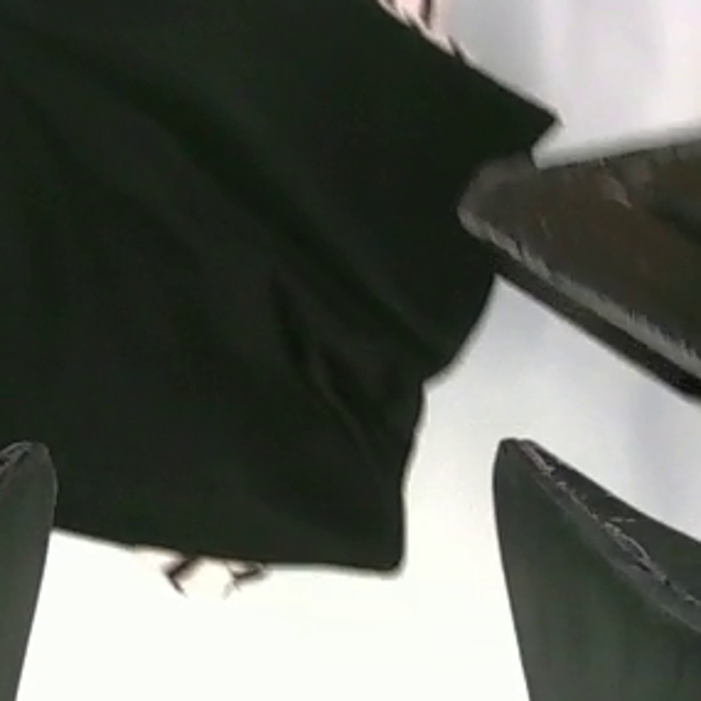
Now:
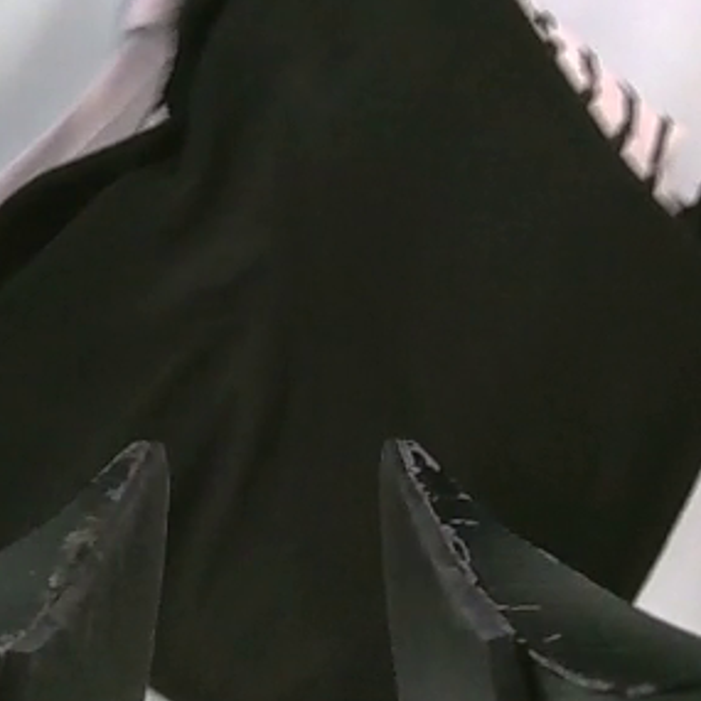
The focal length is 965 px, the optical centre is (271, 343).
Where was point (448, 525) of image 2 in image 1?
on the gripper
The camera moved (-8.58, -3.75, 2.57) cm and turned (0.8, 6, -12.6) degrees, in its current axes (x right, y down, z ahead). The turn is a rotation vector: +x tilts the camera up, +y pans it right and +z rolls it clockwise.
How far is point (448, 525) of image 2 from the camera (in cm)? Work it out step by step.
Same point in image 1: it moves with the camera, so can't triangulate
Depth by eye ≈ 10.5 cm
